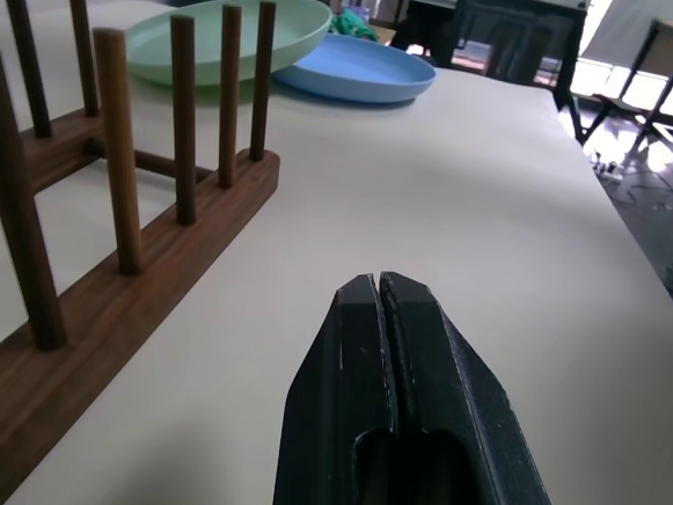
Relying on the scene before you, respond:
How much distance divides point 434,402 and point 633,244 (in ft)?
1.082

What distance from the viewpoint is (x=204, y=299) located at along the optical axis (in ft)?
0.664

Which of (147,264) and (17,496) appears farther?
(147,264)

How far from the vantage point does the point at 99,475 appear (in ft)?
0.436

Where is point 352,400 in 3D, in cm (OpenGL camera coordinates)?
(0.2, -2.0, -6.2)

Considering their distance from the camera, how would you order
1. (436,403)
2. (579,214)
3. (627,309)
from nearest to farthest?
(436,403) → (627,309) → (579,214)

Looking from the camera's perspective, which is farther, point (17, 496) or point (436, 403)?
point (17, 496)

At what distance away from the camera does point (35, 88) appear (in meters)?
0.248

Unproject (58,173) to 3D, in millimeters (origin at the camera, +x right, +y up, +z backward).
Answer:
(-162, 46, -262)

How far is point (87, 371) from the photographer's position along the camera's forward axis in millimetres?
142

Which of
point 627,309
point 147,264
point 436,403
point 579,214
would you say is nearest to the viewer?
point 436,403

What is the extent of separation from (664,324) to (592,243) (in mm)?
77

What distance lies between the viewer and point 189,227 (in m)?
0.204

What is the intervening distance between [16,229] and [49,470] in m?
0.072

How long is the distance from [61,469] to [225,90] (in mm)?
164

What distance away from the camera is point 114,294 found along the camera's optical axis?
162mm

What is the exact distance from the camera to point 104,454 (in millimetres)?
138

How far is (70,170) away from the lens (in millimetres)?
271

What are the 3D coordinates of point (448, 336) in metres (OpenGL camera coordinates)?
(0.018, -0.013, -0.072)

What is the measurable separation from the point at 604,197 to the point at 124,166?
0.378 meters

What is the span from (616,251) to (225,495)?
29.4 cm

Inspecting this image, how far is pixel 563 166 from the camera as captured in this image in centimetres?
43.3

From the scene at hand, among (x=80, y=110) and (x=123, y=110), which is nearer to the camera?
(x=123, y=110)
